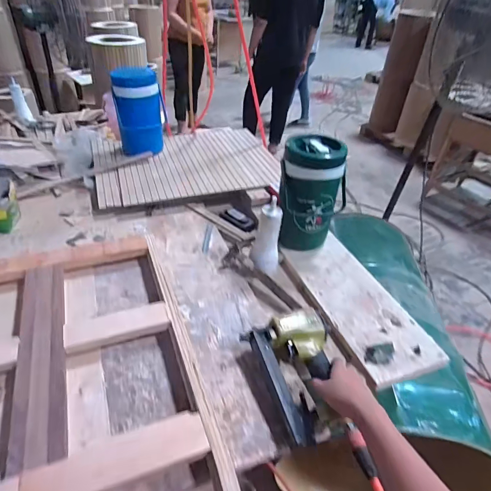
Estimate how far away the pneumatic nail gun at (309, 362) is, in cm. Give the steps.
Edges: (275, 316), (335, 431)
Physical span ≈ 21.6 cm
Span in pixels = √((335 - 275)² + (431 - 316)²) = 130 px
Focal length ≈ 360 px
Depth = focal length × physical span / span in pixels = 360 × 21.6 / 130 = 59.8 cm
